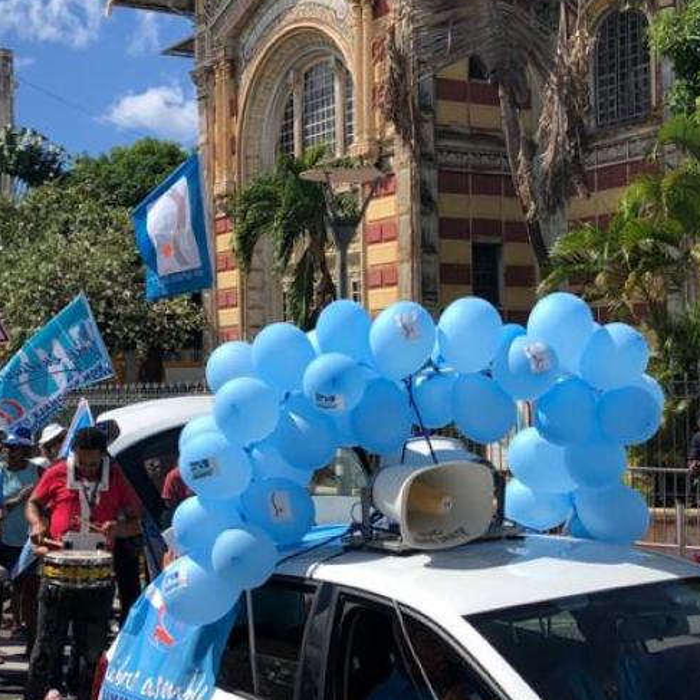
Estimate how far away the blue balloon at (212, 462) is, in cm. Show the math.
Opposite edges: (181, 466), (252, 466)
Physical size ≈ 24.6 cm
Size in pixels = 252 - 181 = 71 px
Focal length ≈ 1350 px
Depth = focal length · physical size / size in pixels = 1350 · 24.6 / 71 = 467.7 cm
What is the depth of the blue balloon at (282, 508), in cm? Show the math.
Opposite edges: (239, 512), (315, 512)
Physical size ≈ 26.3 cm
Size in pixels = 315 - 239 = 76 px
Depth = focal length · physical size / size in pixels = 1350 · 26.3 / 76 = 467.2 cm
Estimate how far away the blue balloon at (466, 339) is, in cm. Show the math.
Opposite edges: (470, 296), (470, 373)
Physical size ≈ 28.3 cm
Size in pixels = 373 - 296 = 77 px
Depth = focal length · physical size / size in pixels = 1350 · 28.3 / 77 = 496.2 cm
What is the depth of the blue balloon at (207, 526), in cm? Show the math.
Opposite edges: (171, 523), (242, 523)
Physical size ≈ 24.1 cm
Size in pixels = 242 - 171 = 71 px
Depth = focal length · physical size / size in pixels = 1350 · 24.1 / 71 = 458.2 cm
